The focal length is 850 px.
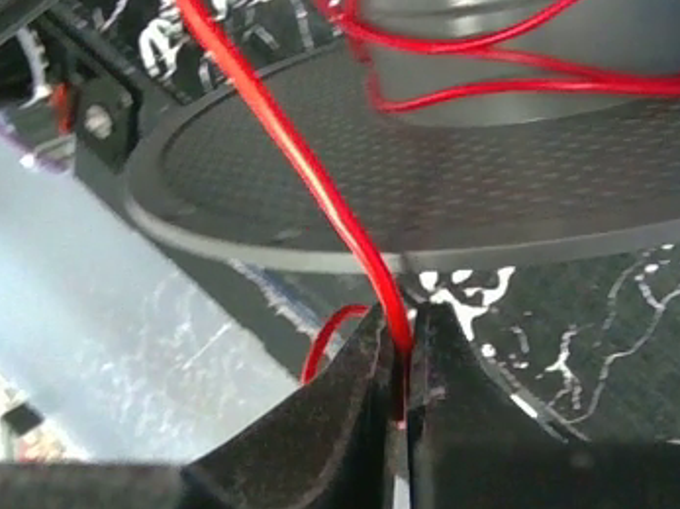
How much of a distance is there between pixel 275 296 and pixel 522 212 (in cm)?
38.1

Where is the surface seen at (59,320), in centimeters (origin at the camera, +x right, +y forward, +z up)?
(-23.1, 75.1, -5.4)

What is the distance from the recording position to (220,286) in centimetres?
54.5

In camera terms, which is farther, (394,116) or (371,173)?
(394,116)

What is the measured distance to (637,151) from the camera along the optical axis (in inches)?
5.42

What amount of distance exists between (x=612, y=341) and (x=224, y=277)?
261mm

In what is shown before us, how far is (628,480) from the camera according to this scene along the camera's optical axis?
0.03 meters

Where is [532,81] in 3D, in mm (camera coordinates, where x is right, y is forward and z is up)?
(37, 158, 33)

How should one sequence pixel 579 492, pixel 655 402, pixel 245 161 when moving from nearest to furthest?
pixel 579 492 → pixel 245 161 → pixel 655 402

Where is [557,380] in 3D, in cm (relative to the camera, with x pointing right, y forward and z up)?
(10.0, 38.4, -5.8)

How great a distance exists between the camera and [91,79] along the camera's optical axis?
0.53 m

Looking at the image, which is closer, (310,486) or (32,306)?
(310,486)

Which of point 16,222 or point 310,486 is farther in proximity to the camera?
point 16,222

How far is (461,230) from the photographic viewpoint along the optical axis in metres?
0.13

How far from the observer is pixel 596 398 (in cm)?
37.2

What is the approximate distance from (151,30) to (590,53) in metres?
0.36

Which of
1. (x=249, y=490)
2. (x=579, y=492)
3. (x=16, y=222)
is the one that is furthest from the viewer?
(x=16, y=222)

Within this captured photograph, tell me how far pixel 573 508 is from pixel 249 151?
15.7cm

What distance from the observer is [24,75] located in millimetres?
540

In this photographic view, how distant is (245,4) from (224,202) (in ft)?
0.89

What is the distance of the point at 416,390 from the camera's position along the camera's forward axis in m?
0.10

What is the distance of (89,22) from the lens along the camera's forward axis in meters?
0.51
